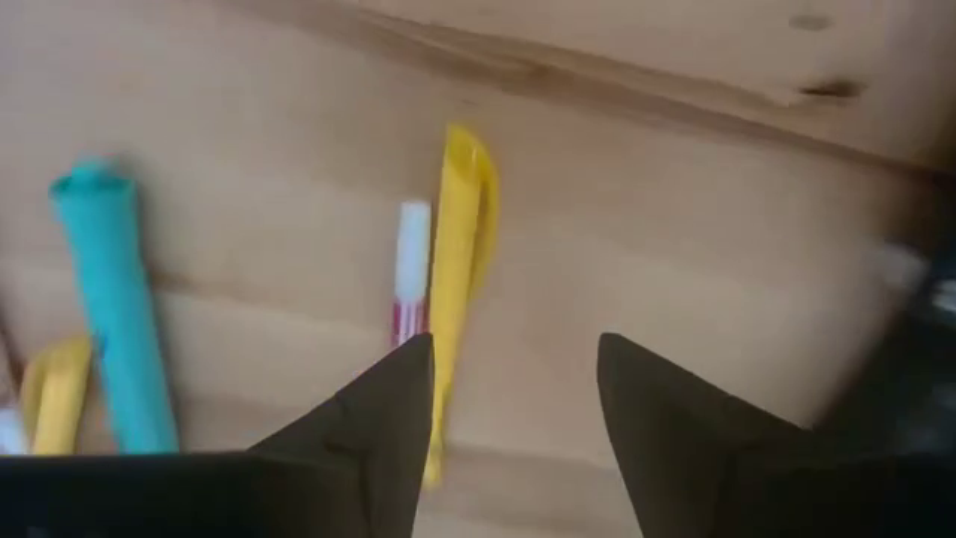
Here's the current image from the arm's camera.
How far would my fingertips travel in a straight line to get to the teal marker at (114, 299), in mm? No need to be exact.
about 119 millimetres
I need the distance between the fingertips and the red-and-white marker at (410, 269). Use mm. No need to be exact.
about 53 millimetres
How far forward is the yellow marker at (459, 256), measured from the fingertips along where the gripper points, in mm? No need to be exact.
about 37 millimetres
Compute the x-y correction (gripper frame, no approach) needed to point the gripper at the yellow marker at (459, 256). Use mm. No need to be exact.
15 millimetres to the left / 11 millimetres up
